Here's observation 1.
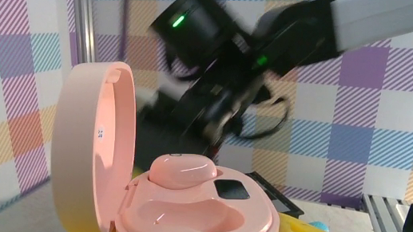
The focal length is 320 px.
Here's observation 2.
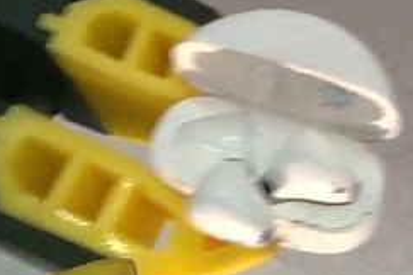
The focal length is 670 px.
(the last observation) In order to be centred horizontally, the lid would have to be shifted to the left.
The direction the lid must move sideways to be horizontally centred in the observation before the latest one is right.
